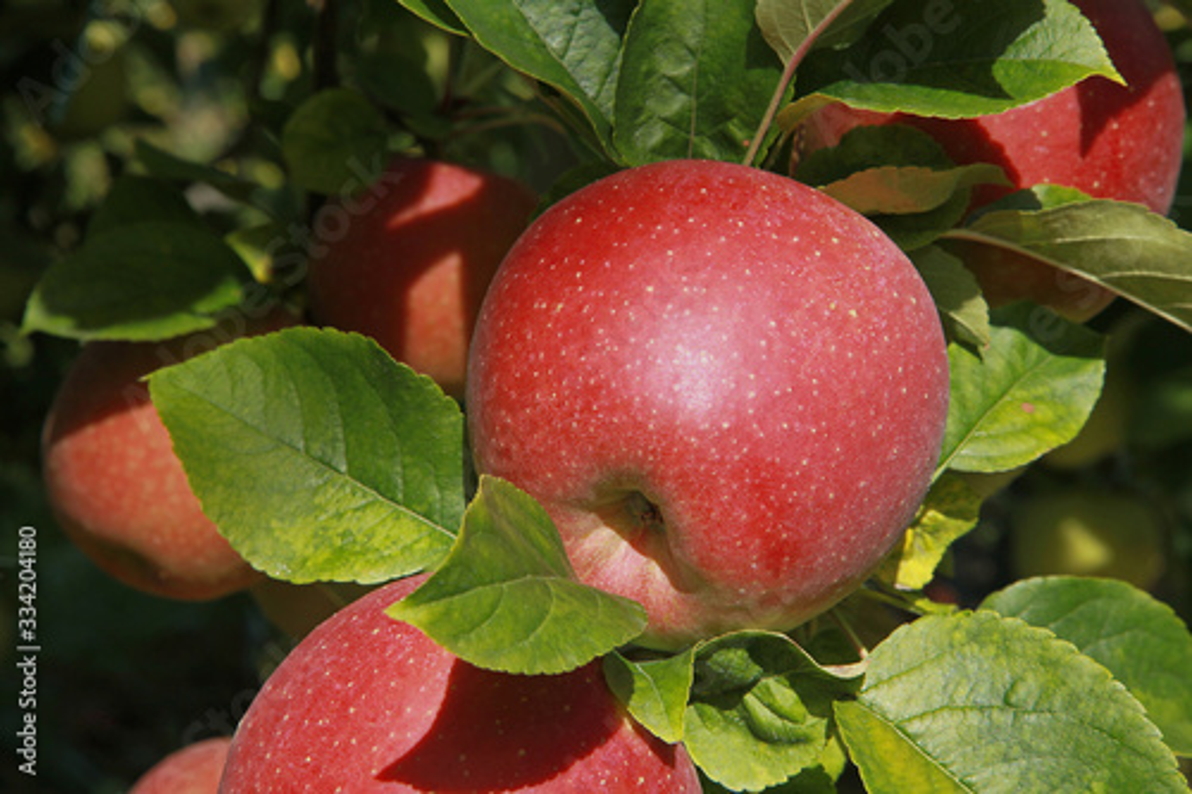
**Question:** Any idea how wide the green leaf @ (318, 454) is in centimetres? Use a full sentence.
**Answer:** The breadth of the green leaf @ (318, 454) is about 4.4 centimeters.

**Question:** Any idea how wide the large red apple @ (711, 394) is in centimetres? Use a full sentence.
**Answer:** The breadth of the large red apple @ (711, 394) is about 7.8 centimeters.

